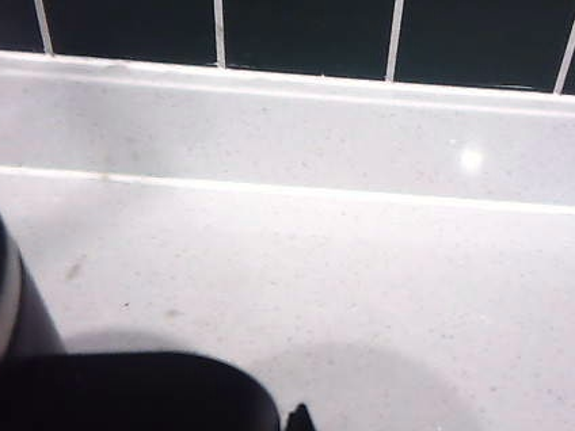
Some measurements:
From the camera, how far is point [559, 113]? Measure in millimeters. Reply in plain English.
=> The z-distance from the camera to point [559, 113] is 267 mm.
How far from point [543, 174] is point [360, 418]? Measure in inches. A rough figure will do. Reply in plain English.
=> The straight-line distance between point [360, 418] and point [543, 174] is 6 in.
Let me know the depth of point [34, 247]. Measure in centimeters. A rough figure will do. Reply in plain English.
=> In camera coordinates, point [34, 247] has a depth of 27 cm.
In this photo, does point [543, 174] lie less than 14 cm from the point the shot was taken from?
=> no
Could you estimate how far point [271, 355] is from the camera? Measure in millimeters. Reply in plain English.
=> In this image, the depth of point [271, 355] is roughly 224 mm.
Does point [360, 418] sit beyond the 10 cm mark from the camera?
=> yes
